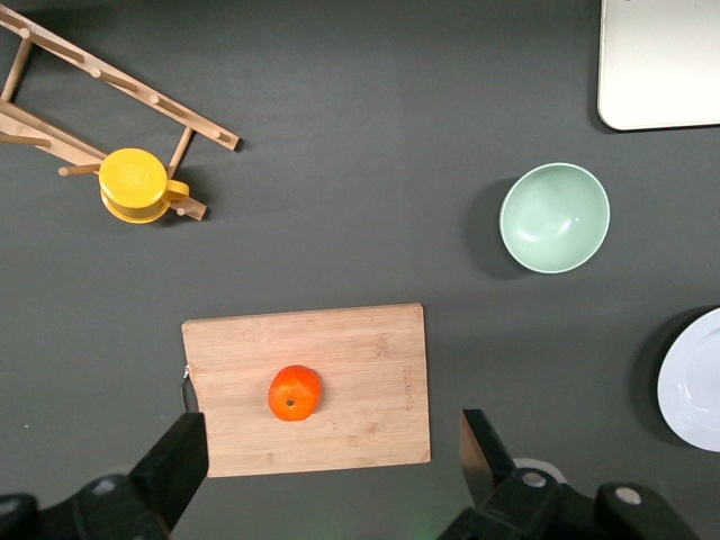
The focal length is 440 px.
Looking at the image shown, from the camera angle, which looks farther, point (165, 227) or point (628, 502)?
point (165, 227)

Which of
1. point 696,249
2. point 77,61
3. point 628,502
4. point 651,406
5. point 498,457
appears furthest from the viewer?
point 651,406

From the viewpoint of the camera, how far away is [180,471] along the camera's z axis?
0.424ft

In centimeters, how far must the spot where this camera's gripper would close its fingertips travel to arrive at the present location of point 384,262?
43.7

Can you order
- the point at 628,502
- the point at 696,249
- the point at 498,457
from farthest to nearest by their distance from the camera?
the point at 696,249 → the point at 498,457 → the point at 628,502

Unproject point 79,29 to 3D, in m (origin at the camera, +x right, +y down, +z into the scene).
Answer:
(-0.351, -0.303, 0.534)

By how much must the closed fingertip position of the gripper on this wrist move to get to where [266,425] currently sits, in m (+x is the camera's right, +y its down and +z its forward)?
(-0.130, 0.155, 0.462)

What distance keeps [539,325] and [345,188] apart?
1.082 feet

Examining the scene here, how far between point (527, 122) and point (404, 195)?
18.3cm

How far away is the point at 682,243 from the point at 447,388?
1.243 ft

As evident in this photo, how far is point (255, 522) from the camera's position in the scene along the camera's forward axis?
66.8 cm

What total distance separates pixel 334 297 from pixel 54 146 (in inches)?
14.96

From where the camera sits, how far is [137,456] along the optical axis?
64.5 cm

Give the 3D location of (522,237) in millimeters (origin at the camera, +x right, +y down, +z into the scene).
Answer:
(210, -48, 573)

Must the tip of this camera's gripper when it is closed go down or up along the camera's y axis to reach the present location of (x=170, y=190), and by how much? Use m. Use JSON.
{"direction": "up", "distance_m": 0.158}

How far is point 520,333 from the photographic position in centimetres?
61.3

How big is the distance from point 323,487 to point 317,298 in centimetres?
29.5

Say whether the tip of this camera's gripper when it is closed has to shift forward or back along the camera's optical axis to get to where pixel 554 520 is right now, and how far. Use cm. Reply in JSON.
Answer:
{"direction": "back", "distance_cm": 6.9}

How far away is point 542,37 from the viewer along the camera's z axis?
540 mm

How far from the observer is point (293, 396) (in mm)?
560

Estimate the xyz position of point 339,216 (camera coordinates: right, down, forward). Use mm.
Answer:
(-32, -77, 581)

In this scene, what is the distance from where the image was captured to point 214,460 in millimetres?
638

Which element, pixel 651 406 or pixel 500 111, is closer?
pixel 500 111

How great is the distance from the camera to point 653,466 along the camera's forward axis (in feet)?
2.149

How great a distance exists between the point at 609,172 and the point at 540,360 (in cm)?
27.2

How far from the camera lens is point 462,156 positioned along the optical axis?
56.7 cm

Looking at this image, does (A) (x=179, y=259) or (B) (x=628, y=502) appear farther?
(A) (x=179, y=259)
